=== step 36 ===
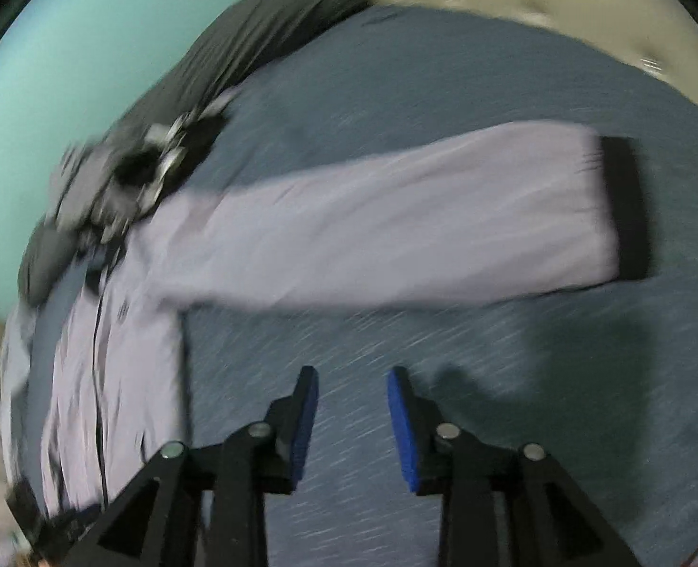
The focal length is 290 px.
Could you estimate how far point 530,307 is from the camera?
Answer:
Roughly 12.9 cm
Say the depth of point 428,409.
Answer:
Roughly 8.8 cm
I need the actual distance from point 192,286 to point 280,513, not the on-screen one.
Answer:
Roughly 21.0 cm
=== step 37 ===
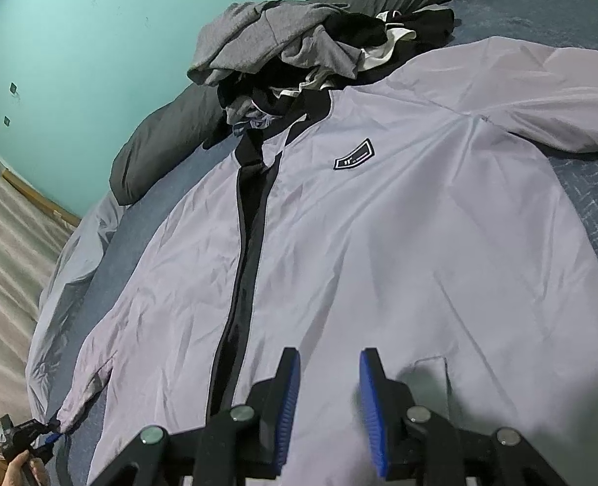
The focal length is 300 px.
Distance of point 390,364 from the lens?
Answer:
Roughly 13.7 cm
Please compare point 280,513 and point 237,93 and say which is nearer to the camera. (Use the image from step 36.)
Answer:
Point 280,513
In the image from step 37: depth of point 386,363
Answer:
Roughly 13.9 cm
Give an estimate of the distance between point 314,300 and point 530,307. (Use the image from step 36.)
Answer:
Roughly 12.6 cm
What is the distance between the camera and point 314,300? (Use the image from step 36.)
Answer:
Roughly 18.1 cm
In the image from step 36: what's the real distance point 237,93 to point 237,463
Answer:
Roughly 78.5 cm
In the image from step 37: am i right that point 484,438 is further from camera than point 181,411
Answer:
No
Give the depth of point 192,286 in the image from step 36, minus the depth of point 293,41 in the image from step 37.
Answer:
-13.8 cm
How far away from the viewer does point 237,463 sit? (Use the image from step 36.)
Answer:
Roughly 6.0 cm
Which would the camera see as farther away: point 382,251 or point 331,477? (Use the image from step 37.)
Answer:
Point 382,251
